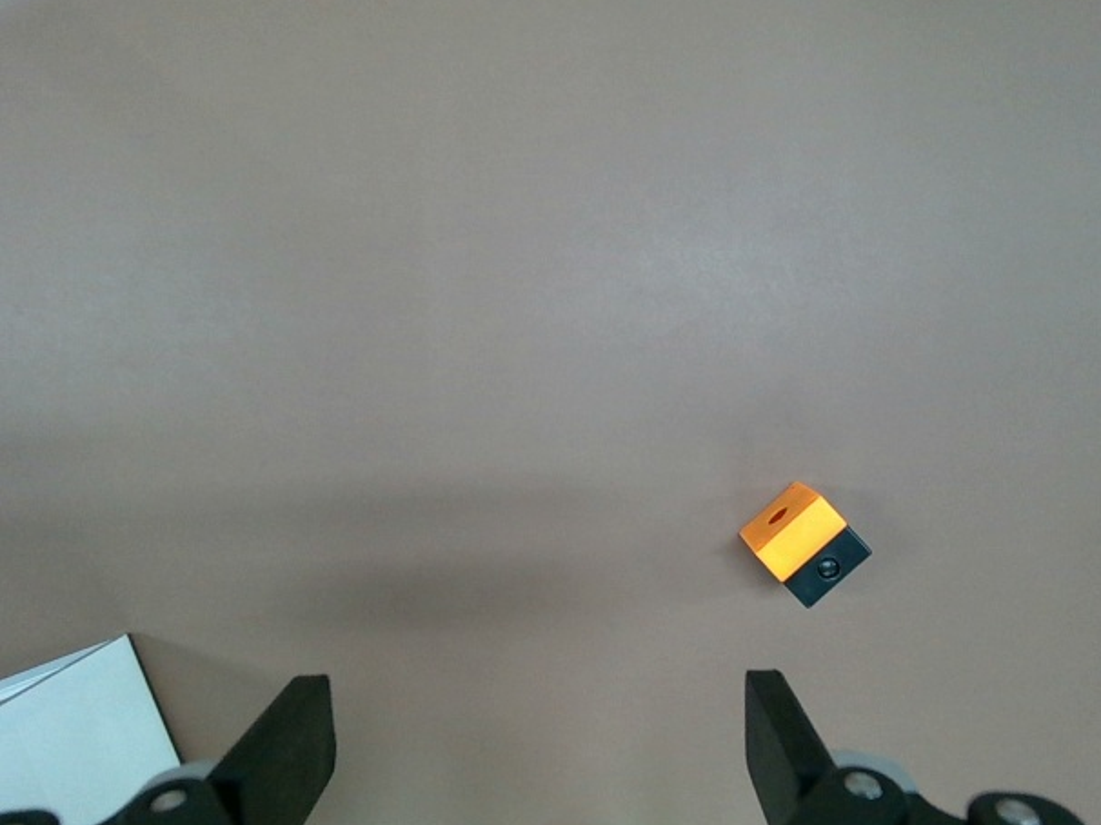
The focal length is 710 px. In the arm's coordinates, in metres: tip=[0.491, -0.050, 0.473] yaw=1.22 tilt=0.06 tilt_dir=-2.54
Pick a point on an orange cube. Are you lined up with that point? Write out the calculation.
Orange cube: pixel (802, 542)
Where the gripper would land: (595, 449)
Gap right in the picture ~ 0.168 m
Gap up in the picture ~ -0.069 m
Picture right, in the arm's axes = (cos(yaw), sin(yaw)) = (cos(1.22), sin(1.22)) = (0.344, 0.939)
Picture up, in the arm's axes = (-sin(yaw), cos(yaw)) = (-0.939, 0.344)
Move = gap right * picture right + gap up * picture up = 0.168 * (0.344, 0.939) + (-0.069) * (-0.939, 0.344) = (0.123, 0.134) m
New position = tip + move = (0.491, -0.050) + (0.123, 0.134) = (0.614, 0.084) m
Distance to move = sqrt(0.123**2 + 0.134**2) = 0.182 m
Lined up (within 0.02 m)? 0.182 >= 0.02, so no
